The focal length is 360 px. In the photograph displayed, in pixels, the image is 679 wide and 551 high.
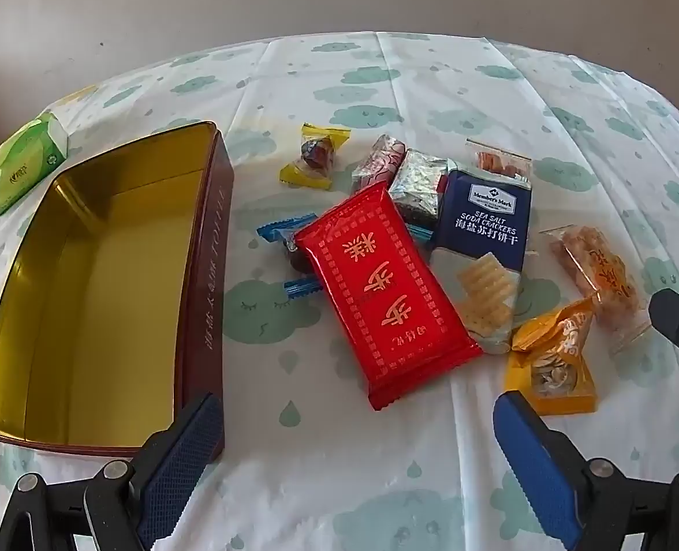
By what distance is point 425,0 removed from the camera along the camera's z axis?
0.867 meters

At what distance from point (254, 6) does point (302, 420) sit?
4.054 ft

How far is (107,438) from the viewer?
0.170m

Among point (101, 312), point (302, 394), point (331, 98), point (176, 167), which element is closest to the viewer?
point (302, 394)

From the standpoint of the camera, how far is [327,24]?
0.963 m

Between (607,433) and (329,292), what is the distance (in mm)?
185

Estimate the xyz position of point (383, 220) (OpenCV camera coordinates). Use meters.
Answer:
(0.023, -0.029, 0.186)

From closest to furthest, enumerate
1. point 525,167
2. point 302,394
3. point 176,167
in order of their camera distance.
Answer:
point 302,394 < point 525,167 < point 176,167

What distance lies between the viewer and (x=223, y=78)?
40.3cm

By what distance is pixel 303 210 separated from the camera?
0.253 metres

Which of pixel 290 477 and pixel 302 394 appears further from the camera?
pixel 302 394

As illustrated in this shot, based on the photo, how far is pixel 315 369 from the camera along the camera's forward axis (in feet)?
0.619

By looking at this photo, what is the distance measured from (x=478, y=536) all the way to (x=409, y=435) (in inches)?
2.65

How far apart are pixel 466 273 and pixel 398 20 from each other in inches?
44.46

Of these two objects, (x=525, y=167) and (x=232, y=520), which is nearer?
(x=232, y=520)

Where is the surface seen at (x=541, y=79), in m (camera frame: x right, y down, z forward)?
(0.272, -0.276, 0.378)

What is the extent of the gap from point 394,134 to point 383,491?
277 millimetres

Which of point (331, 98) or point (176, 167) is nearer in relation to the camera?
point (176, 167)

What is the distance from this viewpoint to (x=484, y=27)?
913 mm

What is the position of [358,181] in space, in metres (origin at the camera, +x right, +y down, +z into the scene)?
(0.012, -0.062, 0.227)

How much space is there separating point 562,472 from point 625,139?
0.440m

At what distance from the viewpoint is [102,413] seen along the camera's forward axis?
17.9cm

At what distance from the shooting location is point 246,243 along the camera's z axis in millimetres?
241
